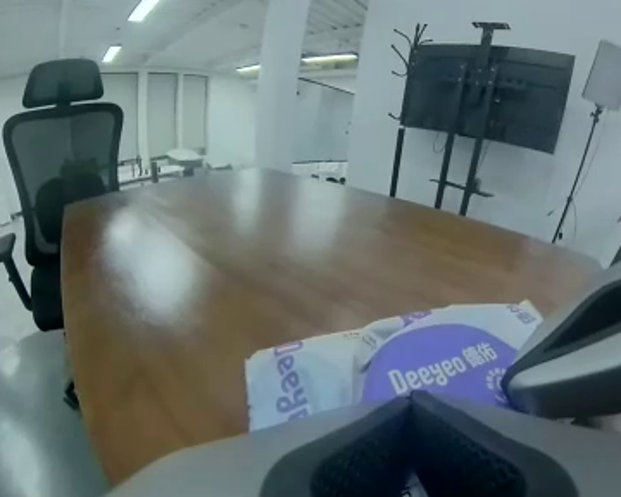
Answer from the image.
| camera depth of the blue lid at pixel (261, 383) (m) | not in the image |
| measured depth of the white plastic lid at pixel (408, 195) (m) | can't see any white plastic lid |
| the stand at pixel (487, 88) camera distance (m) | 1.23 |
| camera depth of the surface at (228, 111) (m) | 5.87 |
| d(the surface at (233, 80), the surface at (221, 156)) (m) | 1.71 |
